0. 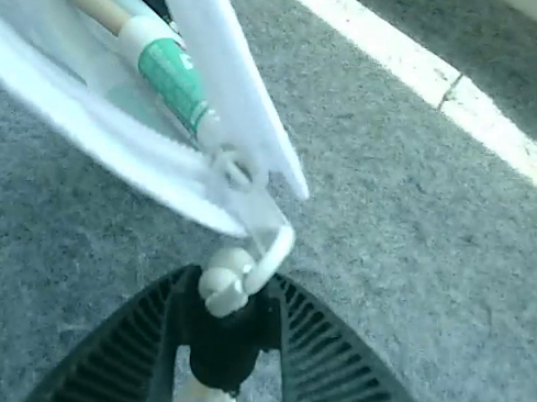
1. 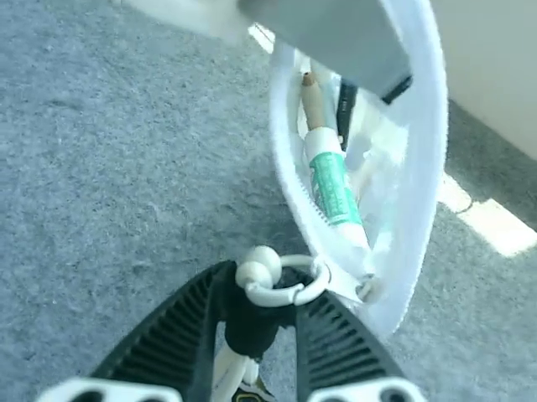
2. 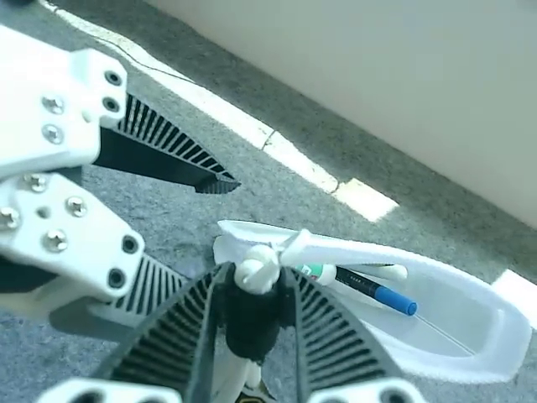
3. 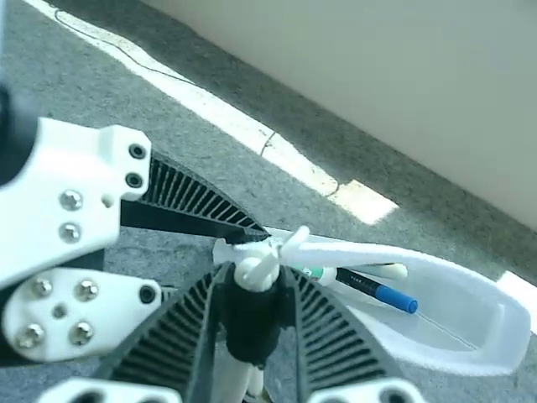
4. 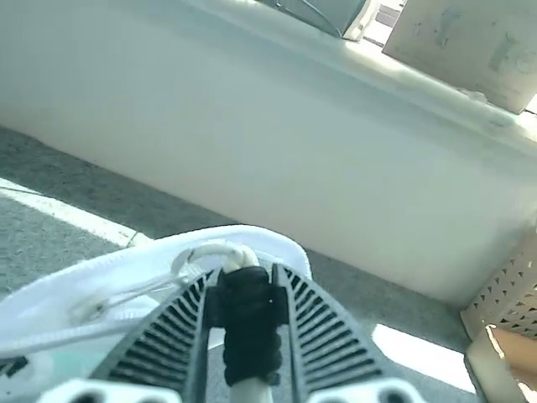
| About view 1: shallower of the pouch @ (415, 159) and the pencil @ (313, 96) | pouch |
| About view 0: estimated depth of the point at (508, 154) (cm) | 32 |
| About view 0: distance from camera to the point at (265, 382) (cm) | 23 |
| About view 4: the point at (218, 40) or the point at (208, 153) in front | point at (218, 40) |
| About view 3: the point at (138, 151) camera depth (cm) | 14 |
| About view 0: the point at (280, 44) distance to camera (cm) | 34 |
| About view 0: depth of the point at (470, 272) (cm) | 27 |
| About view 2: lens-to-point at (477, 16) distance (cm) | 38 |
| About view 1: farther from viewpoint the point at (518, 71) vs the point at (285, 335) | point at (518, 71) |
